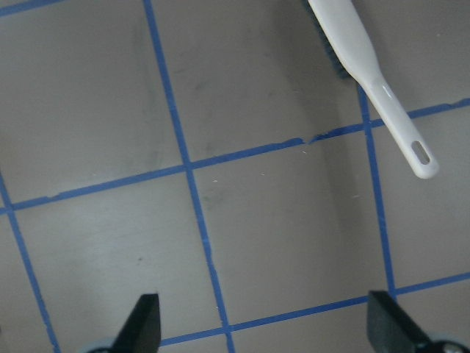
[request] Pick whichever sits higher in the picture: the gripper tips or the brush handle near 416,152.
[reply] the brush handle near 416,152
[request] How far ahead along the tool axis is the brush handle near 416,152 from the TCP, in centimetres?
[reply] roughly 21.5 cm
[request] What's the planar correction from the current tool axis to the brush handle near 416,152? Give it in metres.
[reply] 0.183 m to the right, then 0.065 m up
